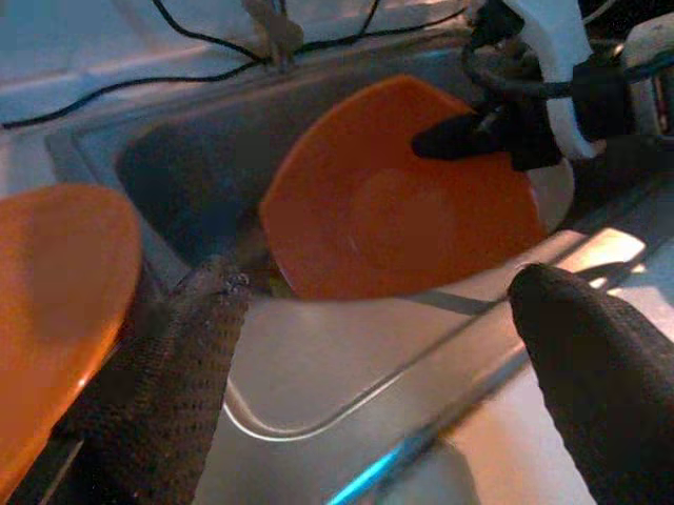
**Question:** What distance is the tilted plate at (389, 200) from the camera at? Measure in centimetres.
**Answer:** Estimated at 34.7 cm.

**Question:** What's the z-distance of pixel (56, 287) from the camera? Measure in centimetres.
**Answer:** I'd say 18.0 cm.

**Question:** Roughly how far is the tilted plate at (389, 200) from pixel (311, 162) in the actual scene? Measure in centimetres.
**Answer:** Approximately 6.9 cm.

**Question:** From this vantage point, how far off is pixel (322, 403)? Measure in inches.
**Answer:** Looks like 5.1 in.

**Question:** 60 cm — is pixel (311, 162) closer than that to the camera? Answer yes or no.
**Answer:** Yes

